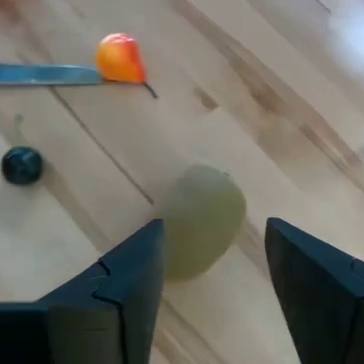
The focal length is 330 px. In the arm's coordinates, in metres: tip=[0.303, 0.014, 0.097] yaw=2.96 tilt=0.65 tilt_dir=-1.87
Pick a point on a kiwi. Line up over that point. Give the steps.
Kiwi: at (200, 222)
Going straight down, the gripper lands at: (195, 254)
Offset right in the image ≈ 0.002 m
Offset up in the image ≈ 0.017 m
Image right, in the arm's axes = (cos(yaw), sin(yaw)) = (cos(2.96), sin(2.96)) = (-0.984, 0.181)
Image up, in the arm's axes = (-sin(yaw), cos(yaw)) = (-0.181, -0.984)
Move = offset right · image right + offset up · image up = 0.002 · (-0.984, 0.181) + 0.017 · (-0.181, -0.984) = (-0.005, -0.016) m
Goal = tip + move = (0.303, 0.014) + (-0.005, -0.016) = (0.298, -0.002) m
Length of the move = √((-0.005)² + (-0.016)²) = 0.017 m
Already lined up (within 0.02 m)? 0.017 < 0.02, so yes
